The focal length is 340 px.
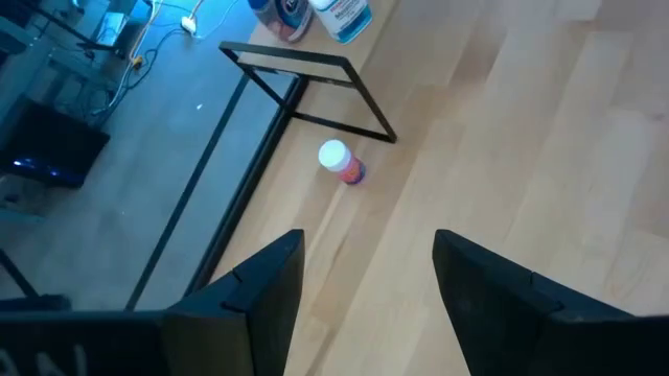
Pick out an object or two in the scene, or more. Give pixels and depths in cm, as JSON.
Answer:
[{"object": "pink bottle", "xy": [342, 165], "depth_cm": 43.4}]

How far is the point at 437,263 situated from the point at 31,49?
120.89 inches

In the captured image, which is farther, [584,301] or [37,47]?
[37,47]

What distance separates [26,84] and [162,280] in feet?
5.492

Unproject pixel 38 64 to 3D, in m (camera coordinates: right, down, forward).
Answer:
(-1.985, -0.838, 2.222)

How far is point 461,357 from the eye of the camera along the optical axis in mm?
386

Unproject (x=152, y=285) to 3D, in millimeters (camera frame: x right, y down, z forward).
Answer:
(-961, 493, 1740)

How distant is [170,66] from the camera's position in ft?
7.540

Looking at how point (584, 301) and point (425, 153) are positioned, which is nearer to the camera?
point (584, 301)

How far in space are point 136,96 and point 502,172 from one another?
2.621m

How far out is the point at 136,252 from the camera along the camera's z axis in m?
1.864

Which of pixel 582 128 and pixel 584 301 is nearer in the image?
pixel 584 301

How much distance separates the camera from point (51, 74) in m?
2.353

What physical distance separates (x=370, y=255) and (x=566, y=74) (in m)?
0.333

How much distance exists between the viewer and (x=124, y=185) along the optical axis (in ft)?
6.887

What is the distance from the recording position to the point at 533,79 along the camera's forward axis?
42.6 cm

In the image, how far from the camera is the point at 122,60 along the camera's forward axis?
262.3cm

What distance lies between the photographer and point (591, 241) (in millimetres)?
357
